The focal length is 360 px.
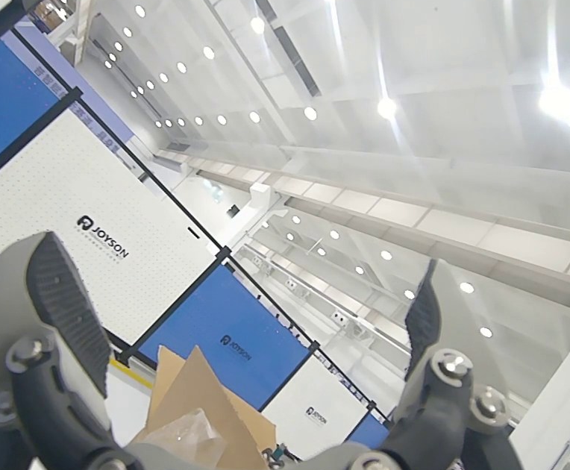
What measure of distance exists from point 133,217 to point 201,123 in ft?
39.19

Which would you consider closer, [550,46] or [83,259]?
[83,259]

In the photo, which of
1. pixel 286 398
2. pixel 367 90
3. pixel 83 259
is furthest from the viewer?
pixel 367 90

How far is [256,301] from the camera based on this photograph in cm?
302.1

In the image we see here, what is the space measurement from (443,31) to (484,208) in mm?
4303

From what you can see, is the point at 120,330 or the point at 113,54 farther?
the point at 113,54

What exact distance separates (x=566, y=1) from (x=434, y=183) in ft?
15.50

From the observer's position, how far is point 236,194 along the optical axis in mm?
12277

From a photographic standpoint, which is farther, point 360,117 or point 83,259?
point 360,117

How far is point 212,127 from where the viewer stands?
1347.4 cm

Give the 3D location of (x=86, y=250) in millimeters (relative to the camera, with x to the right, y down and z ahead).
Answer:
(-1323, 102, 2245)

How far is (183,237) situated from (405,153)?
822.8cm

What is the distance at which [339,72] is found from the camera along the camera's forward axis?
9019mm

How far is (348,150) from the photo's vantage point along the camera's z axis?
10766mm

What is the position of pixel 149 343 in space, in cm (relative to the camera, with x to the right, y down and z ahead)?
(-103.8, 84.3, 264.3)

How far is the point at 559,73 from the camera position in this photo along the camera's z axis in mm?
6084

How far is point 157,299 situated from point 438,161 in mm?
8169

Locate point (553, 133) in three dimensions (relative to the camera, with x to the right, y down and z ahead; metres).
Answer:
(4.940, -1.865, 6.901)

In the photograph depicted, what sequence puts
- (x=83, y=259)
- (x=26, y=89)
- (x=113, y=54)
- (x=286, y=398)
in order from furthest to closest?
(x=113, y=54) > (x=286, y=398) > (x=83, y=259) > (x=26, y=89)

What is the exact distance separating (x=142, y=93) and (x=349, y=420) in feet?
40.67

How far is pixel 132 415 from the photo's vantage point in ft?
6.65

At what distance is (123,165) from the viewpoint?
7.347ft

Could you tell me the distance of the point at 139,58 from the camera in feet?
39.58
